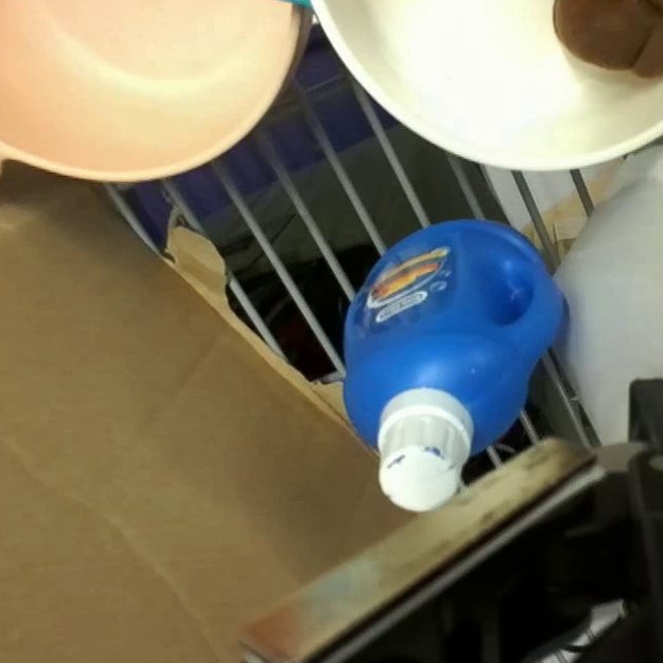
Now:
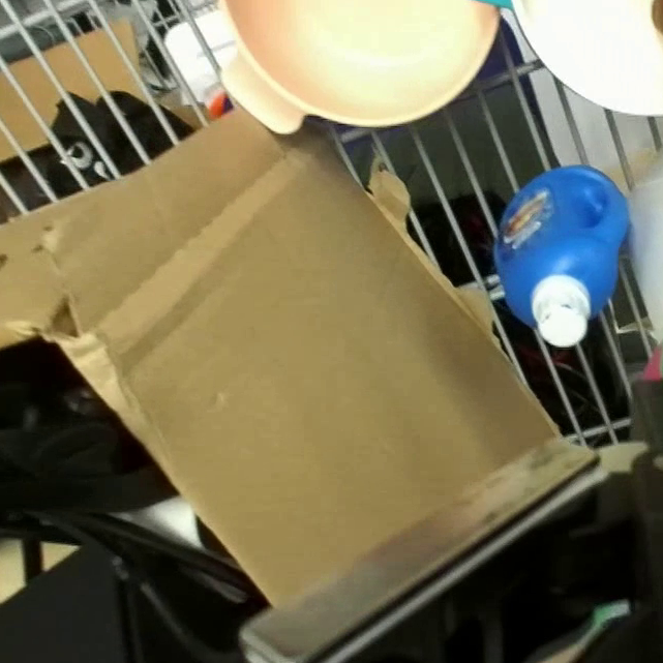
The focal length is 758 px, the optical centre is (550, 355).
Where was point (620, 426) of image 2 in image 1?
hidden
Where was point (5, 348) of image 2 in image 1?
out of view
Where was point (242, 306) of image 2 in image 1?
out of view
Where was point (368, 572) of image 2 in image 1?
on the gripper
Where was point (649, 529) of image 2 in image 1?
on the gripper
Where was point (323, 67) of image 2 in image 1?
[38, 80]
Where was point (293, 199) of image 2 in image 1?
out of view
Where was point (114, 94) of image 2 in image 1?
out of view
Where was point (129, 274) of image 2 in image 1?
out of view
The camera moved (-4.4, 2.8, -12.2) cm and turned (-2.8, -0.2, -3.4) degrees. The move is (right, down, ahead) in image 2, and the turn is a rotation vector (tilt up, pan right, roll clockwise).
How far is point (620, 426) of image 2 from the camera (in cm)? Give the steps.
Match in image 1: hidden, so can't triangulate
Depth ≈ 48.7 cm
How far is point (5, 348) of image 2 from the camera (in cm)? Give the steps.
Match in image 1: out of view, so can't triangulate
Depth ≈ 22.0 cm
